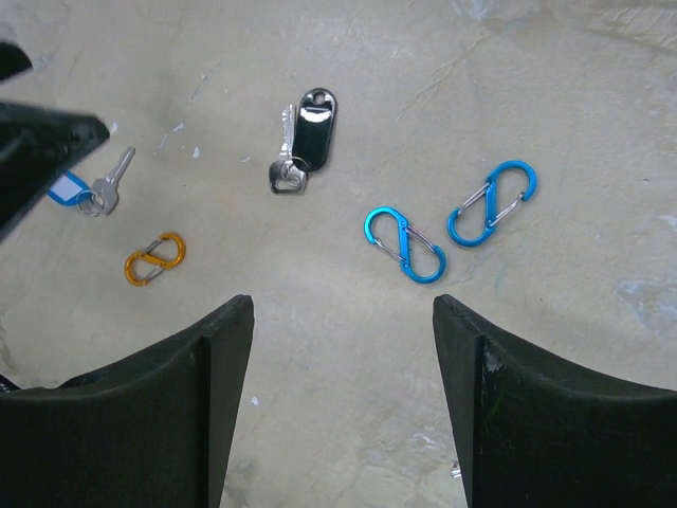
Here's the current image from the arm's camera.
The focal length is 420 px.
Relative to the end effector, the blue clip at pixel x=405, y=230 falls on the right.
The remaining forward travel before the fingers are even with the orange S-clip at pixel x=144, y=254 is 0.099 meters.
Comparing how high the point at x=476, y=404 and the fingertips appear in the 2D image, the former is lower.
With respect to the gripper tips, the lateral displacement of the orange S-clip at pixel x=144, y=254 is 0.137 meters left.
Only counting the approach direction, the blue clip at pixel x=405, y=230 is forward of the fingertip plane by 0.072 meters.
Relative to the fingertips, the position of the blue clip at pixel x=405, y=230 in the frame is higher.
